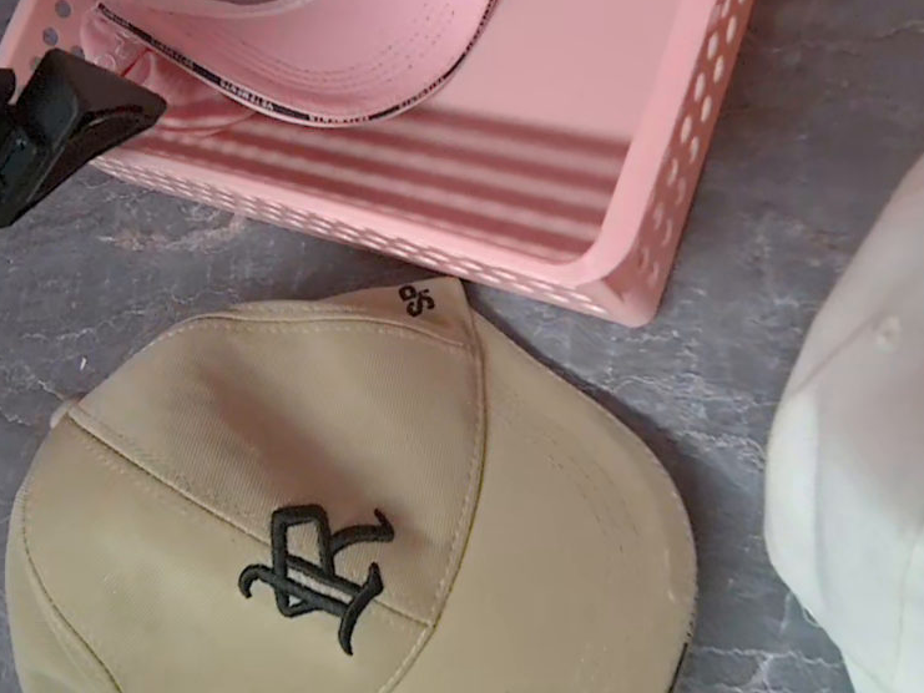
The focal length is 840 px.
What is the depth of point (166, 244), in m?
0.441
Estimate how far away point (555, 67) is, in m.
0.356
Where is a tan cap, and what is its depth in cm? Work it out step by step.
Location: (338, 525)
Opposite edges: (47, 439), (668, 688)
Span in pixels = √((668 - 47)² + (688 - 439)²) = 669 px
True span ≈ 21.5 cm
Distance = focal length · true span / span in pixels = 840 · 21.5 / 669 = 27.0 cm
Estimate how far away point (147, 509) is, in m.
0.267
